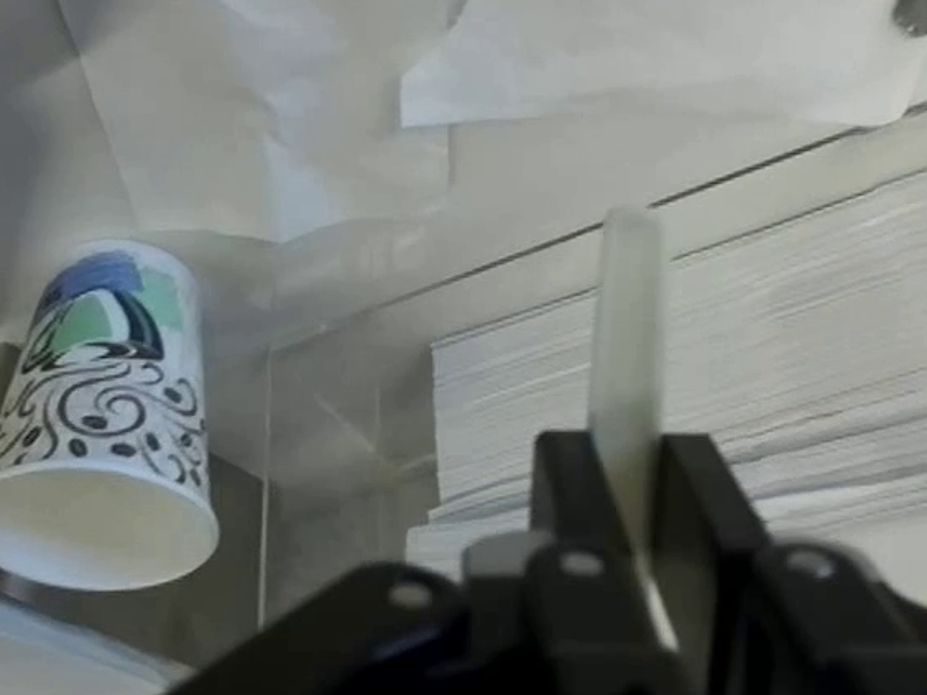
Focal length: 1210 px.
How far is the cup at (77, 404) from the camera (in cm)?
45.8
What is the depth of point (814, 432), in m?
0.410
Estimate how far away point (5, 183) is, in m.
0.440
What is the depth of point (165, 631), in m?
0.518
